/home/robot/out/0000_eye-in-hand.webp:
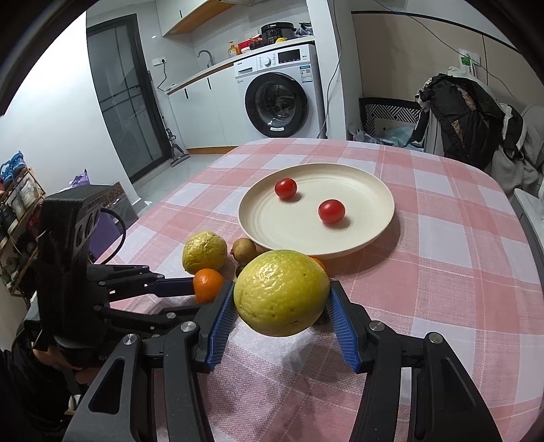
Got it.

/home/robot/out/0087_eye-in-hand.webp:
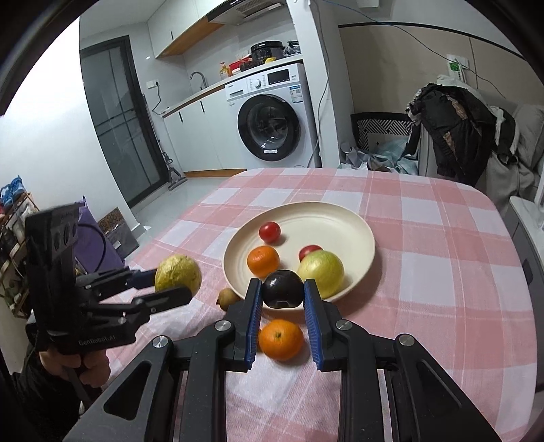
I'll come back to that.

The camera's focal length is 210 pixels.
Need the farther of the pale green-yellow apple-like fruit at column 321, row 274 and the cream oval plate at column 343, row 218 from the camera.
the cream oval plate
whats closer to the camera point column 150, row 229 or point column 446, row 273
point column 446, row 273
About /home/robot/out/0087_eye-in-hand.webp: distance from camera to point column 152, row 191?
200.6 cm
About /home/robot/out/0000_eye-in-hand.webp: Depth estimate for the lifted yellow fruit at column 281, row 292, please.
9.0 cm
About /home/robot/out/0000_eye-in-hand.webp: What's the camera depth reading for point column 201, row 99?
151.6 cm
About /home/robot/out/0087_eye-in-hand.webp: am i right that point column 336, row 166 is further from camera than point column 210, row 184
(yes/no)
no
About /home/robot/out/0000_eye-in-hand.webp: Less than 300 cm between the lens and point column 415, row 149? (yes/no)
yes
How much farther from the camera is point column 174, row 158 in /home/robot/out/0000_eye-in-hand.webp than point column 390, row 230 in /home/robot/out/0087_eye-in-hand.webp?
177.3 cm
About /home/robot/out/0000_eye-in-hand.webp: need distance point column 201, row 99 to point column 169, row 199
170.9 cm
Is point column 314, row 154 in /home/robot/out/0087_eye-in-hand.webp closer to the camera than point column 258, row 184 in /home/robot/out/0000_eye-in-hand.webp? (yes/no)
no
